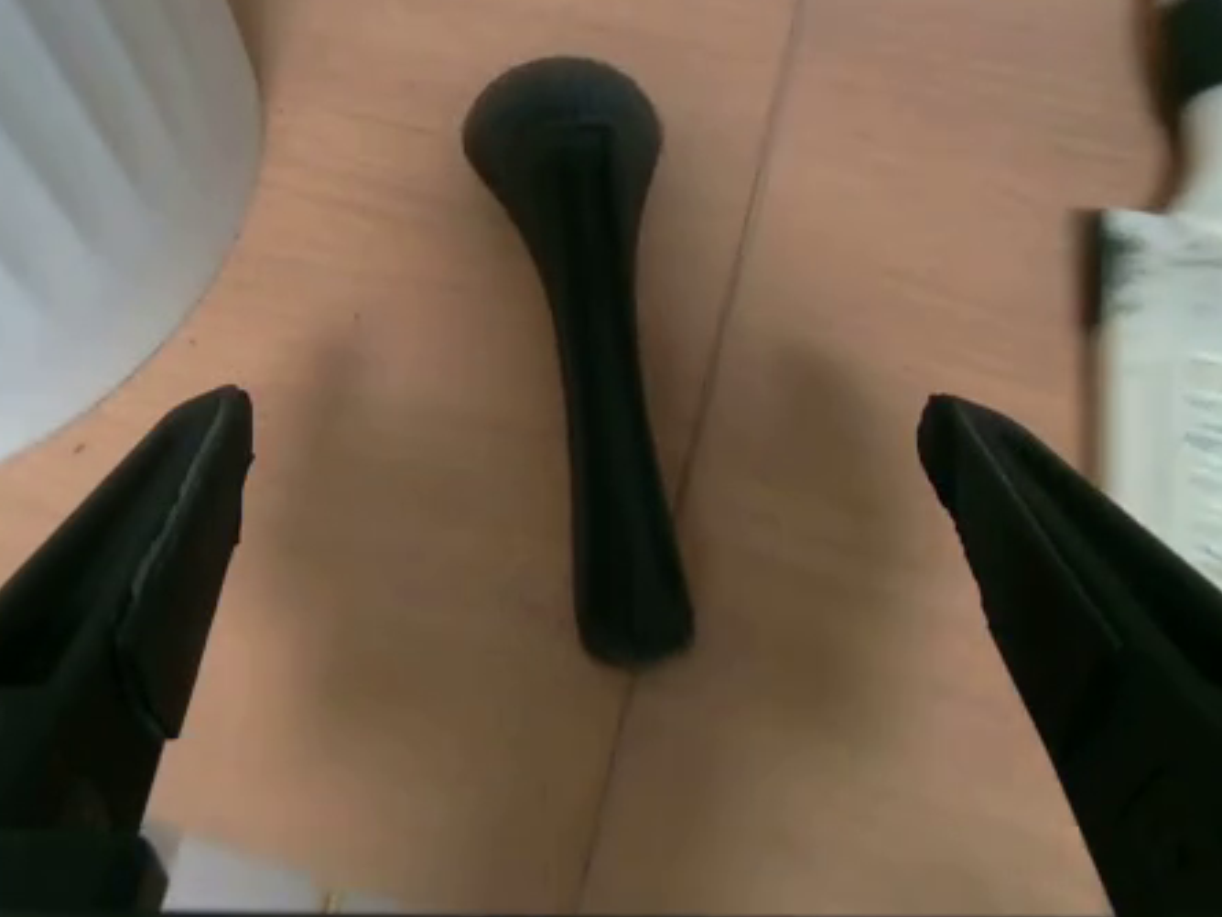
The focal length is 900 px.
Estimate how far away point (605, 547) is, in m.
0.179
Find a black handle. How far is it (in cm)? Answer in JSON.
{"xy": [564, 122], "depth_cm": 19.9}
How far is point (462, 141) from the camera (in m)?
0.222
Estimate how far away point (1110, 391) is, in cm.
19.0
